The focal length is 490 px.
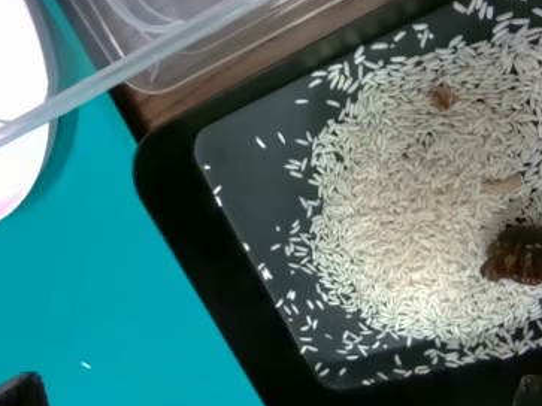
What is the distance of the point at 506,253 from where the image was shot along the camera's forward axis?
0.20m

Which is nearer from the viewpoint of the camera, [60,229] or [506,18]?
[506,18]

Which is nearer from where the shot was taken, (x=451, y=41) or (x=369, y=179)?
(x=451, y=41)

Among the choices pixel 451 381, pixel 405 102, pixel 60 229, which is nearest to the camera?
pixel 405 102

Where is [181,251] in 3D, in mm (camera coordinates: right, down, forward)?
(-42, 23, 227)

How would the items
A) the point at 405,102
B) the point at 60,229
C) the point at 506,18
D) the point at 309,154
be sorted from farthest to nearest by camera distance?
the point at 60,229 → the point at 309,154 → the point at 405,102 → the point at 506,18

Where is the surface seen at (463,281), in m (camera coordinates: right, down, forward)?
(0.091, 0.037, 0.225)

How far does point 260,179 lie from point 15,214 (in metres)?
0.16

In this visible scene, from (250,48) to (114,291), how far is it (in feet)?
0.55

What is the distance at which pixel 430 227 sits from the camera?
219mm

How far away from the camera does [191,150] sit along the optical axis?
242mm

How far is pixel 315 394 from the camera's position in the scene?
27.2 centimetres

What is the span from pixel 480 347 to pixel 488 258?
0.183ft

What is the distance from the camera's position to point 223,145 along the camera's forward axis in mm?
238

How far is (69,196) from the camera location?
27.7 centimetres

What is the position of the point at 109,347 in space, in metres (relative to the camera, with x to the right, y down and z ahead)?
(-0.105, 0.094, 0.313)

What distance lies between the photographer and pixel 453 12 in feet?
0.62

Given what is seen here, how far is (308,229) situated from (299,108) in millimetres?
59

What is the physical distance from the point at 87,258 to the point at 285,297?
0.404ft

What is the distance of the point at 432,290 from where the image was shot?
0.23m

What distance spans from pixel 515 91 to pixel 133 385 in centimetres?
28.3

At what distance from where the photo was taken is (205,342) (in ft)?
0.94

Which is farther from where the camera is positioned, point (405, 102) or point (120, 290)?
point (120, 290)
